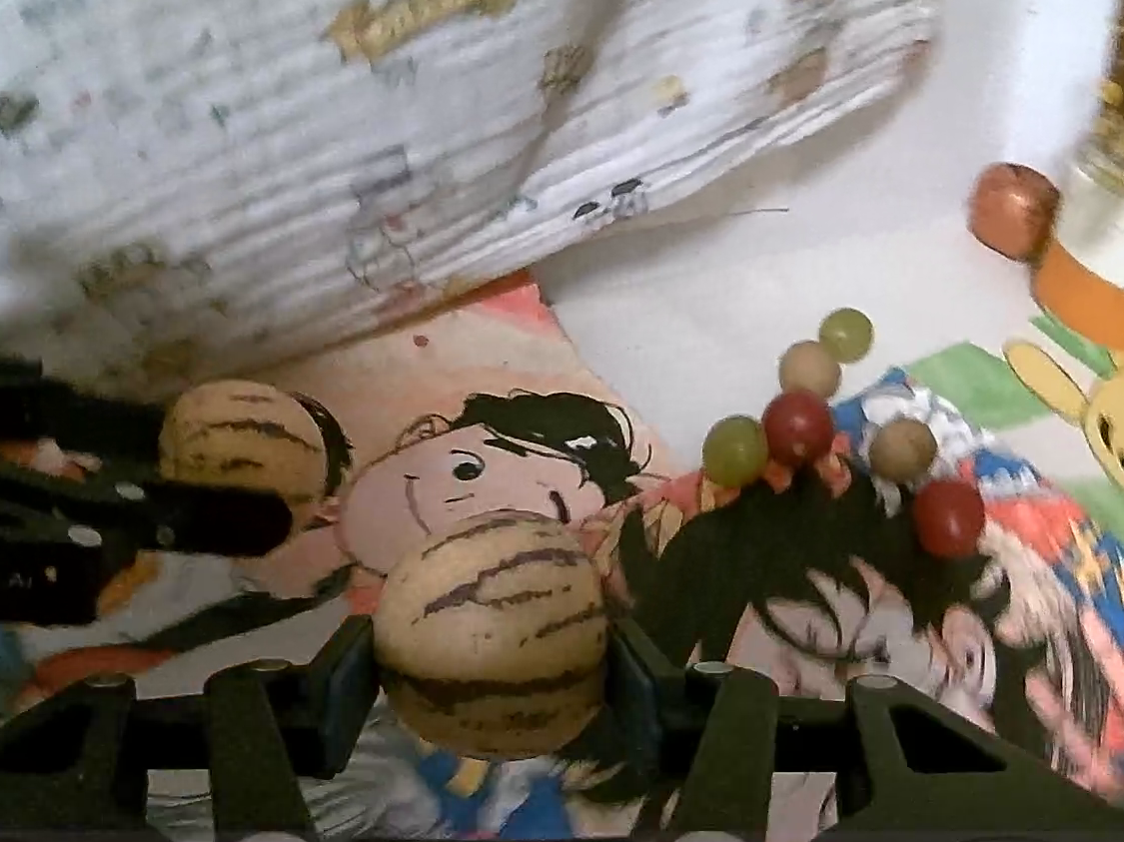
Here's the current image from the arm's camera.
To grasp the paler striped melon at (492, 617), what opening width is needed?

The paler striped melon at (492, 617) measures 4.0 cm across.

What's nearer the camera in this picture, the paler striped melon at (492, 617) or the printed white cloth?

From the camera's viewpoint, the closer of the paler striped melon at (492, 617) and the printed white cloth is the paler striped melon.

